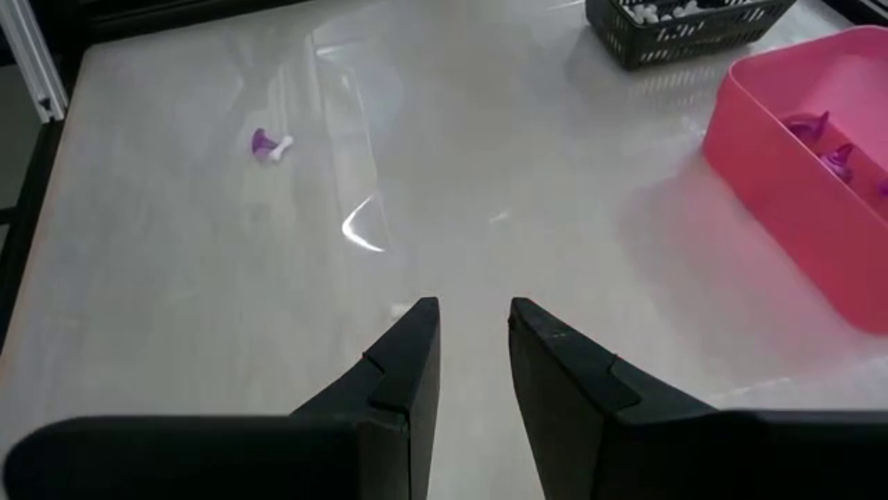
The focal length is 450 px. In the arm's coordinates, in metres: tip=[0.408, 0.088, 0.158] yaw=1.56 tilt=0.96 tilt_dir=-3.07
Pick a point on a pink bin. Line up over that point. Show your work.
Pink bin: at (822, 214)
Going straight down, the gripper lands at: (494, 451)
Gap right in the image ≈ 0.193 m
Gap up in the image ≈ 0.113 m
Image right, in the arm's axes = (cos(yaw), sin(yaw)) = (cos(1.56), sin(1.56)) = (0.011, 1.000)
Image up, in the arm's axes = (-sin(yaw), cos(yaw)) = (-1.000, 0.011)
Move = gap right × image right + gap up × image up = 0.193 × (0.011, 1.000) + 0.113 × (-1.000, 0.011) = (-0.111, 0.194) m
New position = tip + move = (0.408, 0.088) + (-0.111, 0.194) = (0.297, 0.282) m
Length of the move = √((-0.111)² + 0.194²) = 0.224 m
Already lined up (within 0.02 m)? 0.224 ≥ 0.02, so no
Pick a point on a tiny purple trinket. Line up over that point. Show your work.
Tiny purple trinket: at (264, 145)
Going straight down, the gripper lands at: (494, 451)
Gap right in the image ≈ -0.174 m
Gap up in the image ≈ 0.232 m
Image right, in the arm's axes = (cos(yaw), sin(yaw)) = (cos(1.56), sin(1.56)) = (0.011, 1.000)
Image up, in the arm's axes = (-sin(yaw), cos(yaw)) = (-1.000, 0.011)
Move = gap right × image right + gap up × image up = -0.174 × (0.011, 1.000) + 0.232 × (-1.000, 0.011) = (-0.234, -0.171) m
New position = tip + move = (0.408, 0.088) + (-0.234, -0.171) = (0.174, -0.083) m
Length of the move = √((-0.234)² + (-0.171)²) = 0.290 m
Already lined up (within 0.02 m)? 0.290 ≥ 0.02, so no
